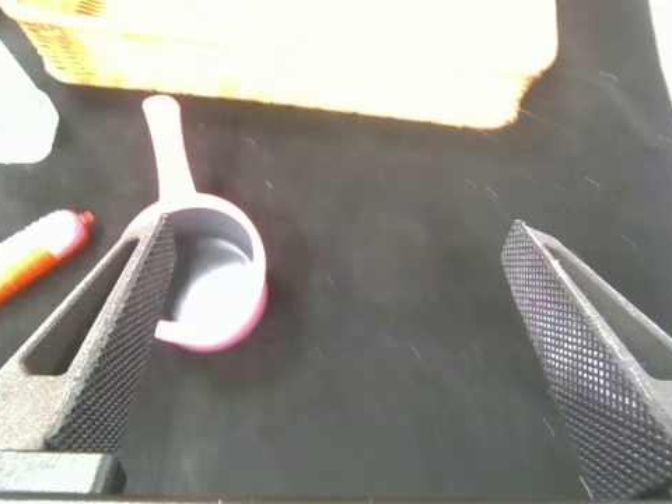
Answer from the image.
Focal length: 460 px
Q: How far does the camera sit from the pink saucepan at [203, 266]? Roughly is fine.
A: 32 cm
Q: I'm wondering how far the pink saucepan at [203, 266] is from point [402, 84]. Roughly is fine.
A: 20 cm
Q: So how far away from us is point [497, 205] in this picture? Roughly is fine.
A: 35 cm
Q: Tell me the distance from the viewpoint to point [394, 283]. Roughly is fine.
A: 32 cm
